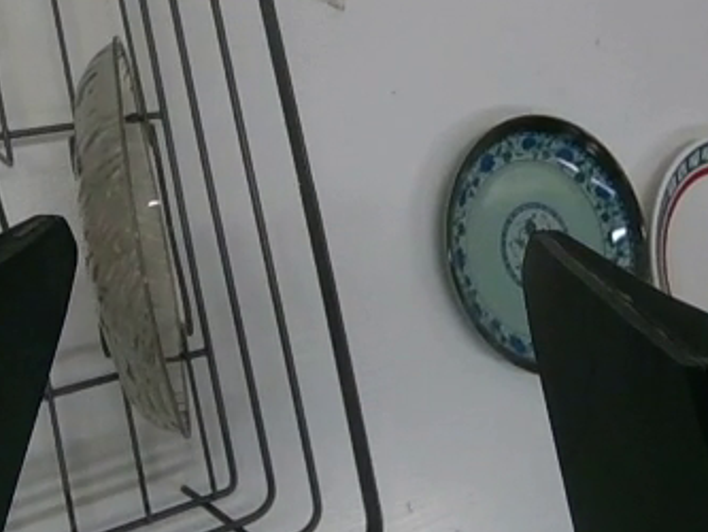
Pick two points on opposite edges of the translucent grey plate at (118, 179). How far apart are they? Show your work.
True size ≈ 13.0 cm
Edges: (97, 57), (156, 424)
Size in pixels = √((156 - 97)² + (424 - 57)²) = 372 px
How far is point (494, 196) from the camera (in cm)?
48.6
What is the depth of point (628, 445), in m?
0.097
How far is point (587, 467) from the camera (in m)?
0.112
